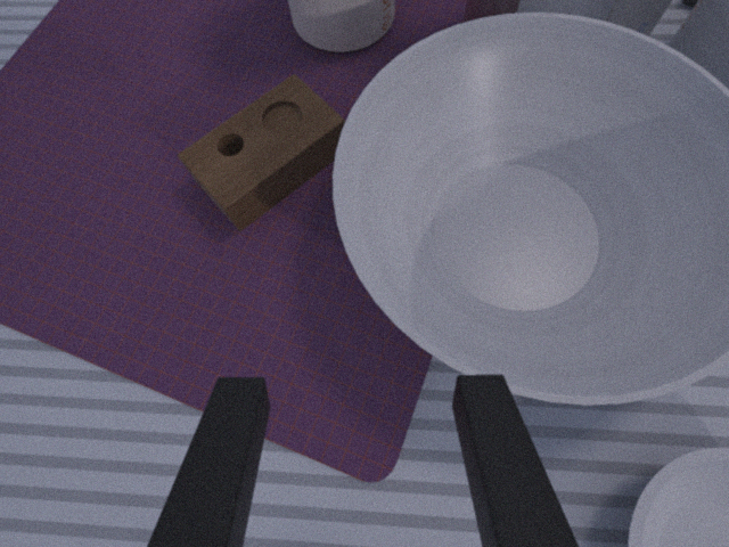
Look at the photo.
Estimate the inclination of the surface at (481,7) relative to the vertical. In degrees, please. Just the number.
0
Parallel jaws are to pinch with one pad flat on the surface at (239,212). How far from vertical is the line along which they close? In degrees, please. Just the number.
90
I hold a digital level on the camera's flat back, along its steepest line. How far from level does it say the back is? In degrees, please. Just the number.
20
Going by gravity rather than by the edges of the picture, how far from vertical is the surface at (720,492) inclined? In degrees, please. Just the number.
49
